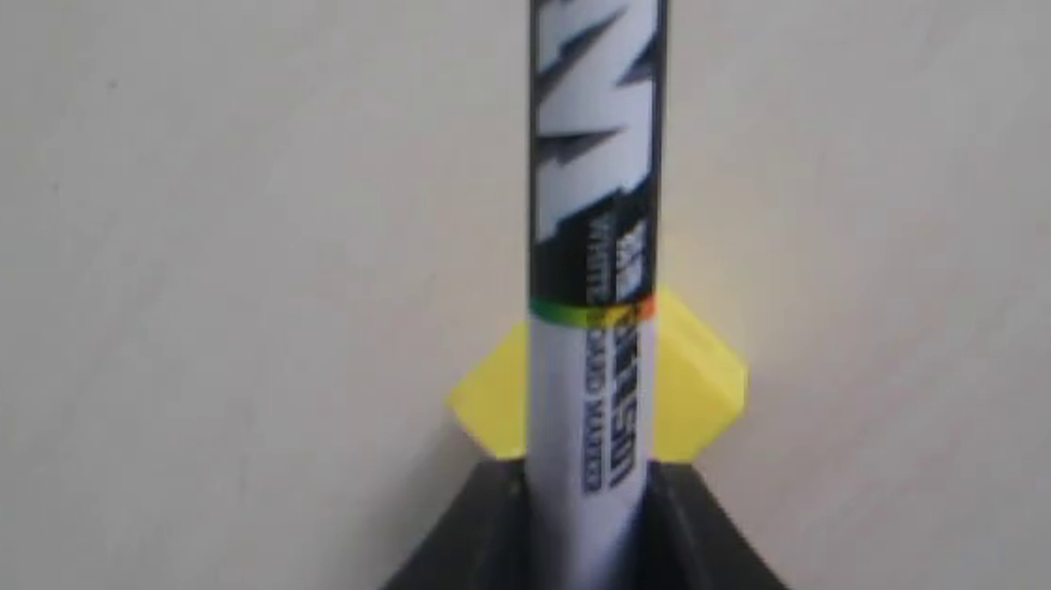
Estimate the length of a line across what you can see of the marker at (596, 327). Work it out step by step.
Actual size ~ 1.4 cm
Endpoints: (528, 327), (654, 328)
Apparent size = sqrt((654 - 528)**2 + (328 - 327)**2) = 126 px
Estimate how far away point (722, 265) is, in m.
0.299
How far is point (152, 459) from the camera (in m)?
0.357
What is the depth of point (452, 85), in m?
0.310
